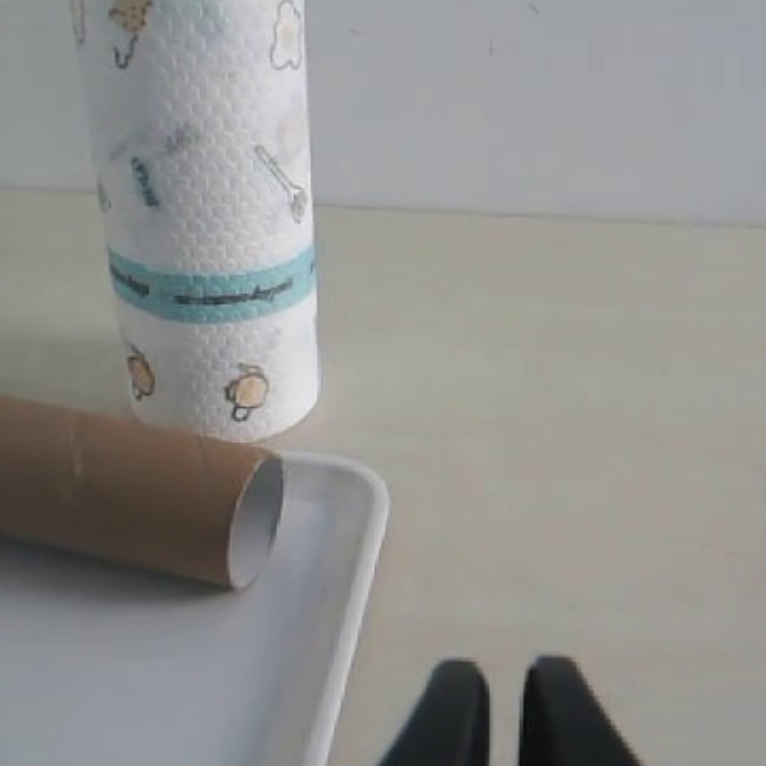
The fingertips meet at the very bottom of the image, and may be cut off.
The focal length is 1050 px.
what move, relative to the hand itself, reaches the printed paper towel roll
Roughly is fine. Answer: 11 centimeters left, 2 centimeters up and 30 centimeters forward to reach the printed paper towel roll.
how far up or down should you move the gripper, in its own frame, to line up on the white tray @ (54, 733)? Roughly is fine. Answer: In the gripper's own frame, the vertical correction needed to align with the white tray @ (54, 733) is 12 centimeters down.
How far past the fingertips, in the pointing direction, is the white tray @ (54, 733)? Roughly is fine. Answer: About 17 centimeters, forward only.
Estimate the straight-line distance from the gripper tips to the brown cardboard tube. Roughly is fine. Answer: My estimate: 29 centimeters.
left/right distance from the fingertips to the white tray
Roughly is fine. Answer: 14 centimeters left.
